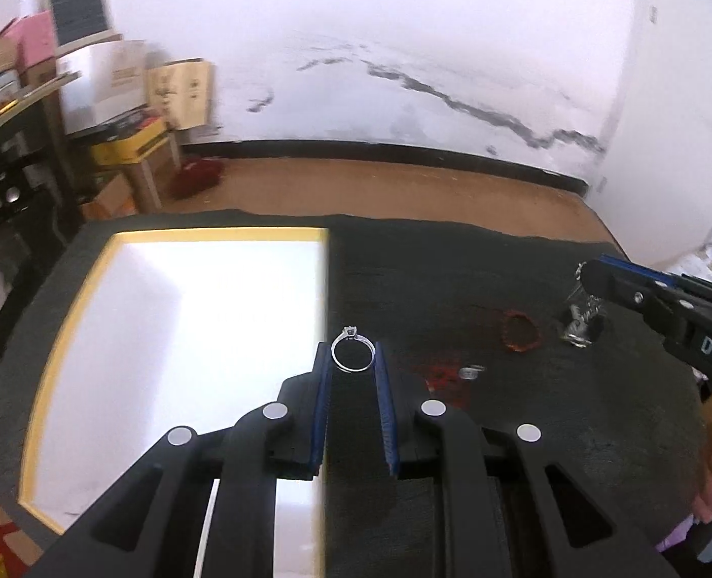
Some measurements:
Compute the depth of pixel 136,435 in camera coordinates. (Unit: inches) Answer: 9 inches
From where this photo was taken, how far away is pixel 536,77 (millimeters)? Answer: 1103 millimeters
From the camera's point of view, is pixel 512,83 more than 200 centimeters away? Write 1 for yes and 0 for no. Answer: 0
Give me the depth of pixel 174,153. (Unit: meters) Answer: 1.19 meters
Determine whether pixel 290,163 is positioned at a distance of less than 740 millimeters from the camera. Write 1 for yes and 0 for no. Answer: 0
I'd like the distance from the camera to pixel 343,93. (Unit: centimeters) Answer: 126 centimeters
